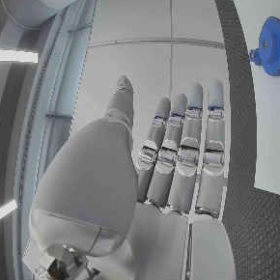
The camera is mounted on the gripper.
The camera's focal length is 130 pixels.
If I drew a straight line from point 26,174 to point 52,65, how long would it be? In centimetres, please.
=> about 131.2 centimetres
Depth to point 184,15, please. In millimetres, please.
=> about 867 millimetres
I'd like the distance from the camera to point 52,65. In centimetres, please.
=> about 144.9 centimetres
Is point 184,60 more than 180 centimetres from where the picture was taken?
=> no
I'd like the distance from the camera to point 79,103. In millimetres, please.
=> about 1030 millimetres
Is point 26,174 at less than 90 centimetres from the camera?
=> no
